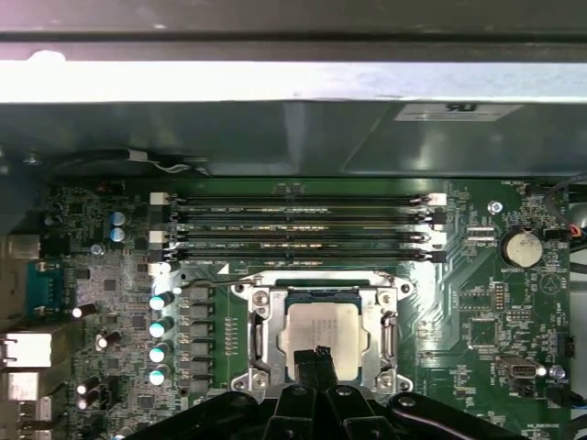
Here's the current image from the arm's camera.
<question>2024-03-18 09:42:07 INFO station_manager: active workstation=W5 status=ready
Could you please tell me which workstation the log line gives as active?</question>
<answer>The active workstation in the log line is W5.</answer>
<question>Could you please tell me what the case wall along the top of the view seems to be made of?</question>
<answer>Painted or coated metal</answer>
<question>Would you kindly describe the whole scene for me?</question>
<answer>The view looks down into an open computer case with a green board inside. A processor sits in a metal frame near the middle, with long dark slots above it and many small components around it. Black gripper fingers reach in from the bottom edge.</answer>
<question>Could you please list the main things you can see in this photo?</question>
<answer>There is a green circuit board with a processor in its socket, long memory slots, a coin battery, capacitors, cables, a metal case and a black gripper.</answer>
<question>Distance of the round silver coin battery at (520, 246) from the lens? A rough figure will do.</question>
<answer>Approximately 0.20 metres</answer>
